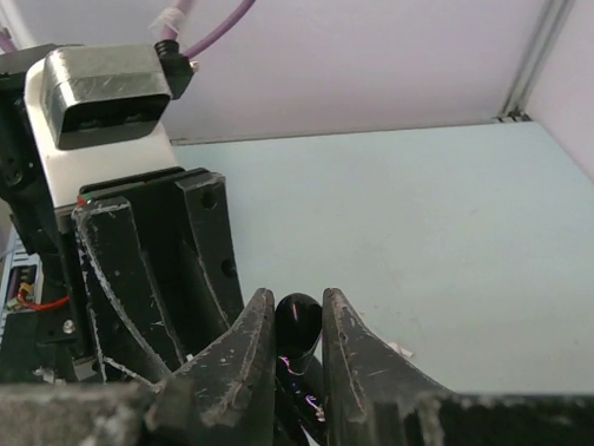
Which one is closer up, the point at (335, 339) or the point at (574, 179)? The point at (335, 339).
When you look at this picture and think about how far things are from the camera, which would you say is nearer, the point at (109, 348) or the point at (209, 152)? The point at (109, 348).
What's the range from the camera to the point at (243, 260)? 648 mm.
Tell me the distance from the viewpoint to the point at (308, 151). 814 mm.
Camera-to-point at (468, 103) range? 975 mm.
